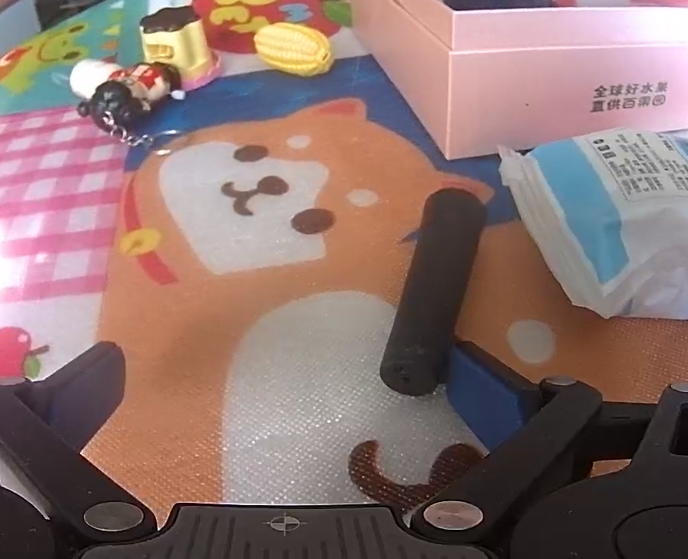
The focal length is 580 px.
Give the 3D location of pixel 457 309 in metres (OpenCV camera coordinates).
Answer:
(0.034, 0.009, 0.169)

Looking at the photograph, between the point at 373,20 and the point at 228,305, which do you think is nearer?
the point at 228,305

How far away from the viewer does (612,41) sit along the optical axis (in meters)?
0.226

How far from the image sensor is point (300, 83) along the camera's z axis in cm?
32.8

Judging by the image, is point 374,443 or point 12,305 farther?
point 12,305

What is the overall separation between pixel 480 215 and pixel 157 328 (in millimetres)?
117

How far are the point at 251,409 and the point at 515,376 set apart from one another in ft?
0.256

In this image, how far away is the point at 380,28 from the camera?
316mm

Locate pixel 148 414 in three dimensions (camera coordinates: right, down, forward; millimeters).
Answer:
(-57, 41, 161)

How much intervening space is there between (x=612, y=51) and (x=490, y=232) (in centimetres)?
10.8

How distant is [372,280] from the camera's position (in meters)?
0.201

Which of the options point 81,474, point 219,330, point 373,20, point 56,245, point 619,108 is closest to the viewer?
point 81,474

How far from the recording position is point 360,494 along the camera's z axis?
14.0cm

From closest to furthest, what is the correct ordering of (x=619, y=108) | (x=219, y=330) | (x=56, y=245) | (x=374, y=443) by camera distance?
(x=374, y=443) → (x=219, y=330) → (x=56, y=245) → (x=619, y=108)

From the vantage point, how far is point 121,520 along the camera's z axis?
63 mm

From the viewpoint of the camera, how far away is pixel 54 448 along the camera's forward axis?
0.074 m

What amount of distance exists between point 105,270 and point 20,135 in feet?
0.537

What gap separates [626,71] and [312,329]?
0.622ft

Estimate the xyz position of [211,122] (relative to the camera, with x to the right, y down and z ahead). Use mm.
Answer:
(-71, -84, 298)

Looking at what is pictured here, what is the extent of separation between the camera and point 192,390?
0.551 ft

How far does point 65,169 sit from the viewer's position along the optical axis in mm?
268

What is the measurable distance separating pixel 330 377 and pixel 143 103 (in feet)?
0.674

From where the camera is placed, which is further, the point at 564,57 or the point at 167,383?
the point at 564,57
